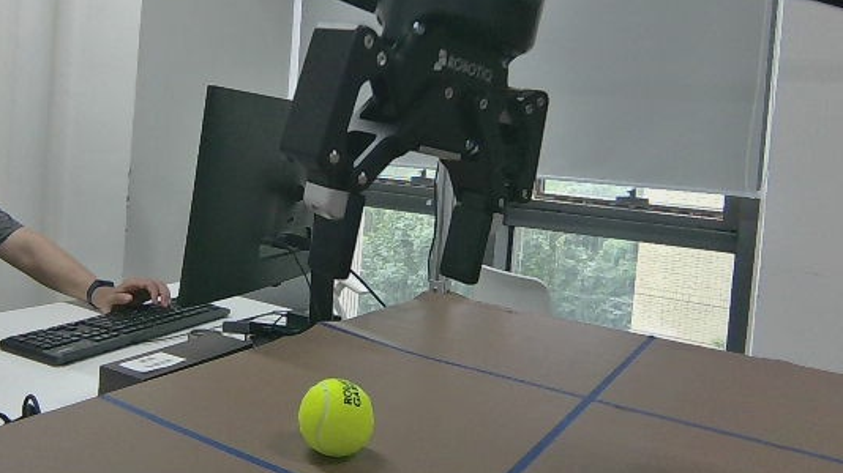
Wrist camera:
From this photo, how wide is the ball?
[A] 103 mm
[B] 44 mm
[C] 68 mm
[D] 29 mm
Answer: C
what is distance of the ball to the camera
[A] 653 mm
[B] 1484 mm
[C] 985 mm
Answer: A
